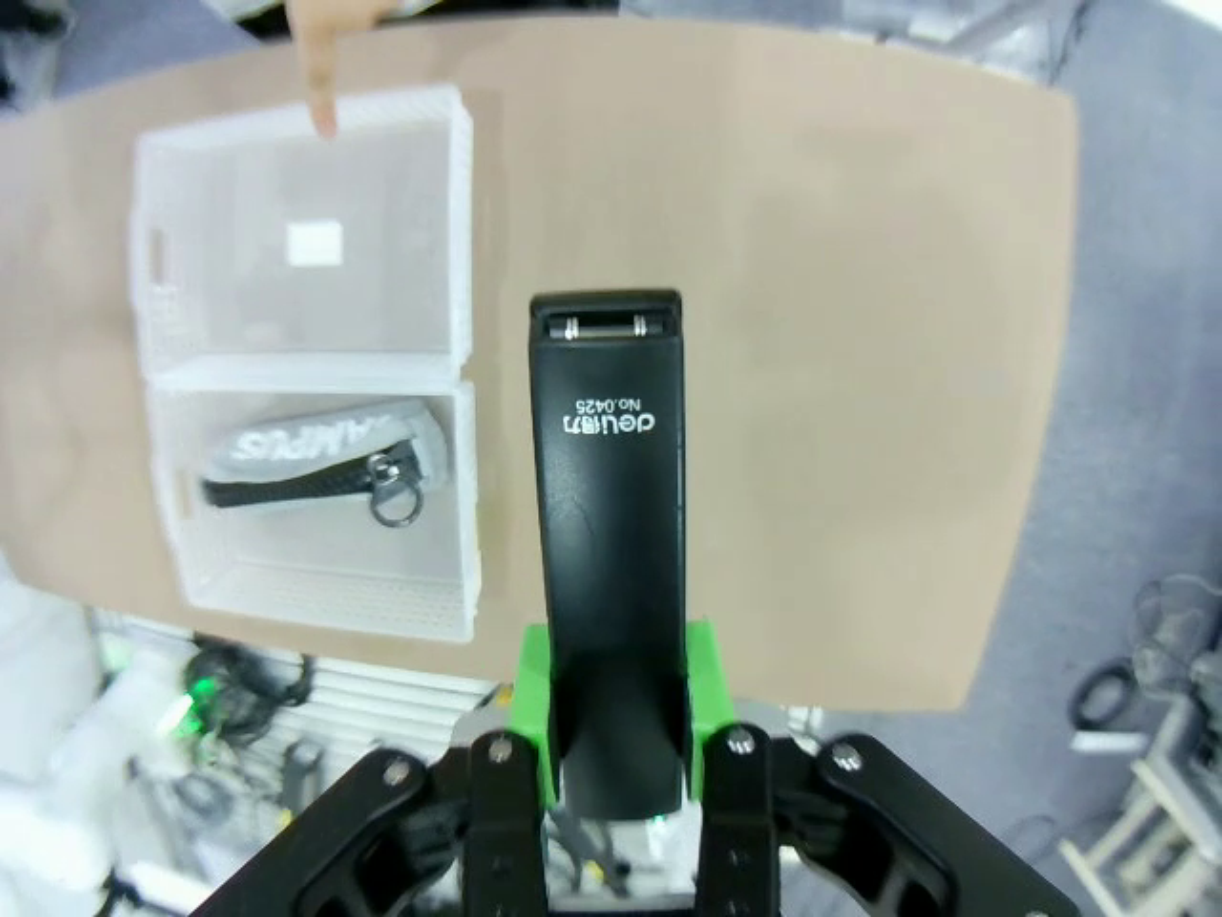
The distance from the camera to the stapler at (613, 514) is 0.117 m.
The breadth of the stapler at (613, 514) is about 0.025 m.
